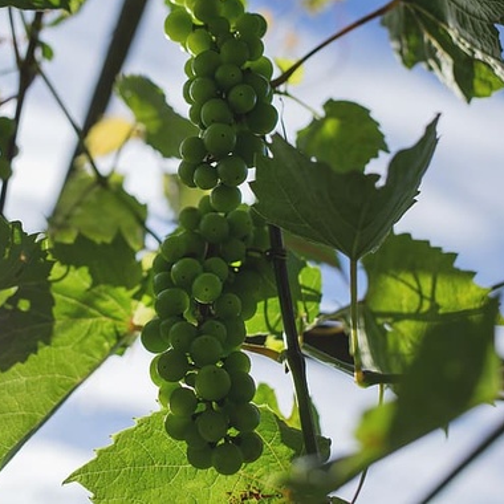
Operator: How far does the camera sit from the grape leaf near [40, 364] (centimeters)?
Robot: 70.7 cm.
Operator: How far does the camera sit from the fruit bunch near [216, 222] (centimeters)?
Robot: 61.5 cm.
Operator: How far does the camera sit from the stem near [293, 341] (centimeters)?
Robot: 59.4 cm.
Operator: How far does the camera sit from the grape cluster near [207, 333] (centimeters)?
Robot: 57.4 cm.
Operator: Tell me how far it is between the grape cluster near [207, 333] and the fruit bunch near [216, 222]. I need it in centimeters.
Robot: 6.4 cm.
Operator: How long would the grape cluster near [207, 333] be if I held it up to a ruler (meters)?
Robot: 0.123 m.
